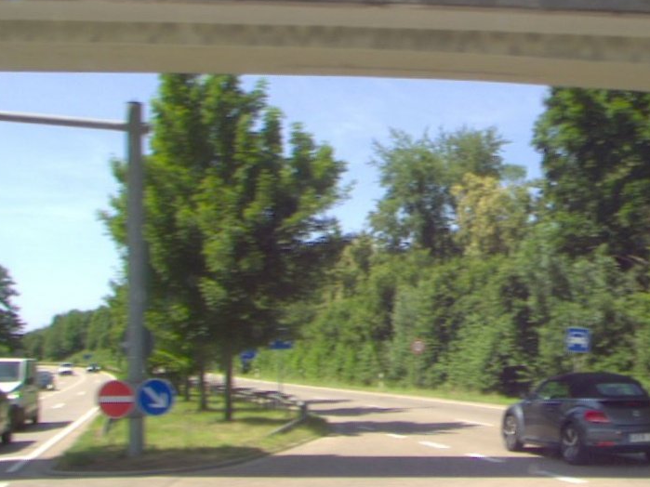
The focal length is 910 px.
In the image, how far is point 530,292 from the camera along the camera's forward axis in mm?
36852

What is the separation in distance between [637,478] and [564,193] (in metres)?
25.5

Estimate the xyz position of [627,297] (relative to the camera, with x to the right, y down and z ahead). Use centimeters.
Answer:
(1145, 187, 3352)

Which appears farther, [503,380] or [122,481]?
[503,380]

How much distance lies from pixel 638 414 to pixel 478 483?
11.0 ft

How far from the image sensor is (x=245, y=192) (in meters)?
23.0

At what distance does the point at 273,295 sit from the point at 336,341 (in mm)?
52999

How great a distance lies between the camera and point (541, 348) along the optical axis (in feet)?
118

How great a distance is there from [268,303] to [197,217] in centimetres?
257

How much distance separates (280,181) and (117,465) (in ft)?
35.1

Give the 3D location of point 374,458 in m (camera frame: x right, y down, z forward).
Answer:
(0.84, 3.54, 15.47)

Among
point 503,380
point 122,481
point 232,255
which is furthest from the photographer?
point 503,380

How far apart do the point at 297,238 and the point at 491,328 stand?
74.1 ft

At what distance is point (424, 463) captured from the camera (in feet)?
48.1

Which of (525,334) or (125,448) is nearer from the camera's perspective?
(125,448)

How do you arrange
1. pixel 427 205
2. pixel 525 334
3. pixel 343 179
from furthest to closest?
pixel 427 205 > pixel 525 334 > pixel 343 179

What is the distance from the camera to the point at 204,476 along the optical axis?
12922 mm

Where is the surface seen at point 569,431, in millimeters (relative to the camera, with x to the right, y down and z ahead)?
(3979, 2912, 14296)

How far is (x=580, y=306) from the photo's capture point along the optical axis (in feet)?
109

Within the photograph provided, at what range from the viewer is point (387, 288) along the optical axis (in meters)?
59.9

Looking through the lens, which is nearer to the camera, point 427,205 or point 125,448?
point 125,448

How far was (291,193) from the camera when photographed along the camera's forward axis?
74.1ft

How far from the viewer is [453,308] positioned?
46.4 m
